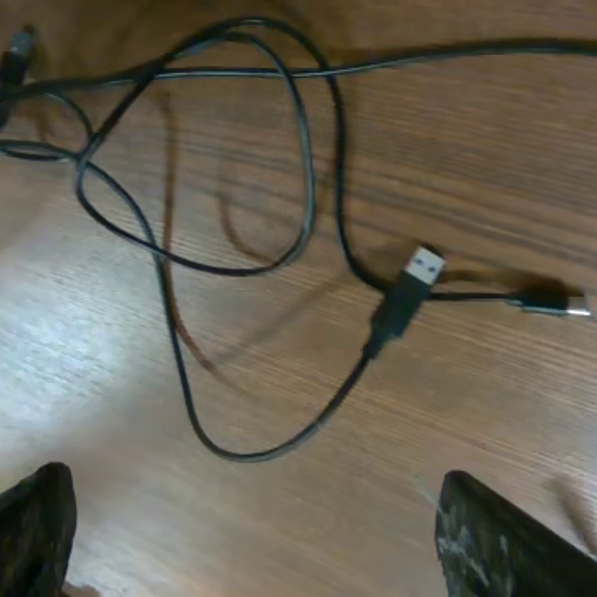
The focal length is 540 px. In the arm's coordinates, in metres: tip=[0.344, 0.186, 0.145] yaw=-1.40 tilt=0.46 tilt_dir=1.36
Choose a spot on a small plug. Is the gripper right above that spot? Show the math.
Small plug: pixel (407, 296)
Going straight down, the gripper lands at: (408, 300)
Error right in the image ≈ -0.002 m
Error up in the image ≈ 0.002 m
Image right, in the arm's axes = (cos(yaw), sin(yaw)) = (cos(-1.40), sin(-1.40)) = (0.170, -0.985)
Image up, in the arm's axes = (-sin(yaw), cos(yaw)) = (0.985, 0.170)
Move = error right × image right + error up × image up = -0.002 × (0.170, -0.985) + 0.002 × (0.985, 0.170) = (0.002, 0.002) m
Target = tip + move = (0.344, 0.186) + (0.002, 0.002) = (0.346, 0.188) m
Distance to move = √(0.002² + 0.002²) = 0.003 m
Lined up (within 0.02 m)? 0.003 < 0.02, so yes
